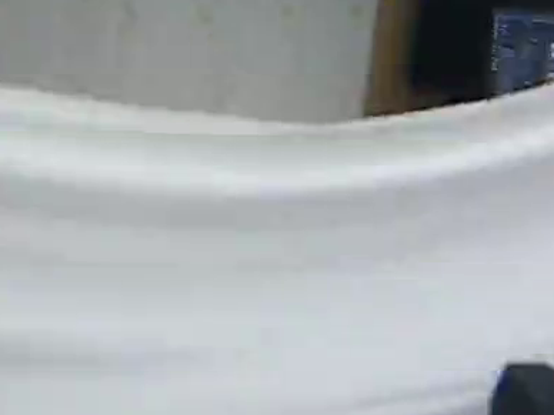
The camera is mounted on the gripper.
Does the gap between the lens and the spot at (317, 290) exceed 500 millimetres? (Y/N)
Y
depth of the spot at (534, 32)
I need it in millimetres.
3495 millimetres or so.
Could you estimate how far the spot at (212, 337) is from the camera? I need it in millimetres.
1108 millimetres, roughly.
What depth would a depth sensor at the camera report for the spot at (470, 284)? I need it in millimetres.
1216 millimetres.
